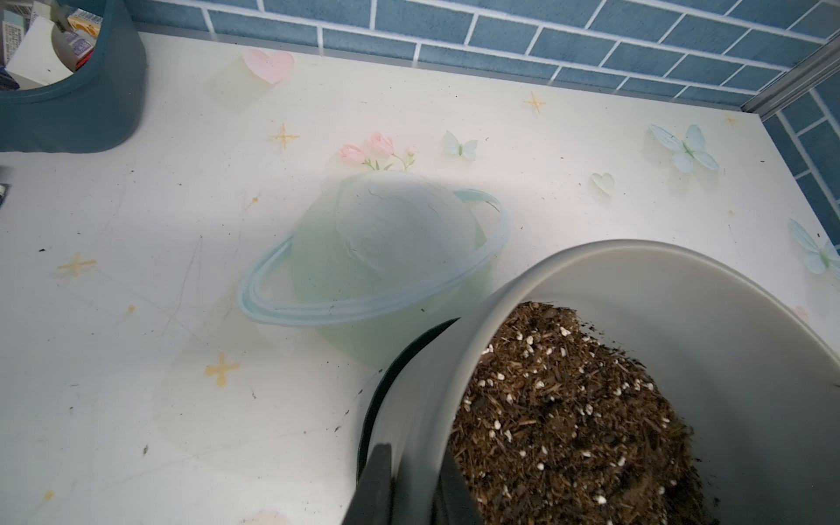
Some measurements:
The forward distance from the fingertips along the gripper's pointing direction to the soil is 4.3 cm.
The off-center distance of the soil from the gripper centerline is 8.6 cm to the right.
